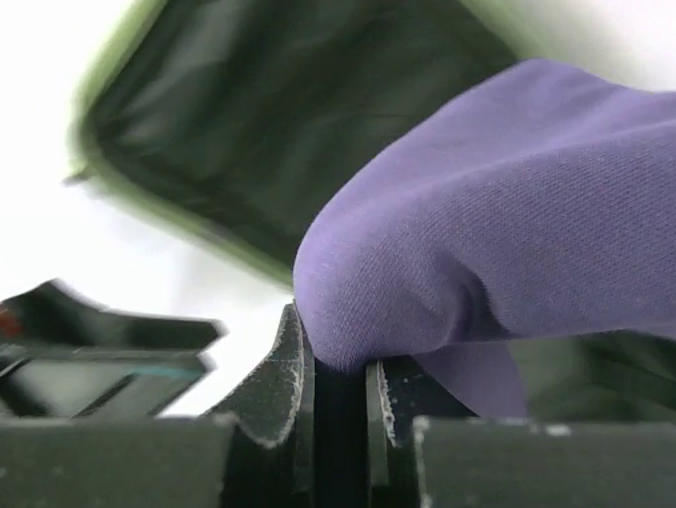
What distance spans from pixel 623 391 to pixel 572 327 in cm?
44.2

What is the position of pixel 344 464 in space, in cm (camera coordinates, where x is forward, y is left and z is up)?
(9.9, -0.1, -4.0)

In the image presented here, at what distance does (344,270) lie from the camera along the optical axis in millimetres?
108

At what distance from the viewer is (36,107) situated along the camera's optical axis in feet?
1.82

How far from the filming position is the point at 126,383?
25.9 centimetres

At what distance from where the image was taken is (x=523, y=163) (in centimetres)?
10.8

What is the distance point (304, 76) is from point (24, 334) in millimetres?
332

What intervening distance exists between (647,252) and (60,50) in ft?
1.99

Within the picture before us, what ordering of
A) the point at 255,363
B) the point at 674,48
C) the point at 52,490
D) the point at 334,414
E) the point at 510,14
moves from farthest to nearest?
1. the point at 255,363
2. the point at 674,48
3. the point at 510,14
4. the point at 334,414
5. the point at 52,490

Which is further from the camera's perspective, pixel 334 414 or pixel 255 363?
pixel 255 363

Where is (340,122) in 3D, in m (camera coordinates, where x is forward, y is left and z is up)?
(0.531, -0.003, 0.135)

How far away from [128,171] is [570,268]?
52.9 cm

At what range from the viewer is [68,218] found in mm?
606

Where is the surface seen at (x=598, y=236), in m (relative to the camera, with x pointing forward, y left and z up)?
(0.099, -0.051, 0.003)

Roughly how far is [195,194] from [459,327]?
0.51 metres

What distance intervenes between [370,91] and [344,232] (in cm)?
42.2

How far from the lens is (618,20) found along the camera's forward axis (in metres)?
0.47

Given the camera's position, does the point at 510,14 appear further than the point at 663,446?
Yes

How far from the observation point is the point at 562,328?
114 millimetres

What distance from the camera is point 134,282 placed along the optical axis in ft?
2.19

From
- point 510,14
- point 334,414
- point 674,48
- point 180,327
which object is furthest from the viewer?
point 674,48

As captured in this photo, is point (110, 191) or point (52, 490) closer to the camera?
point (52, 490)

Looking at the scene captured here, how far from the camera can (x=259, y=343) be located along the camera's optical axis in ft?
2.56
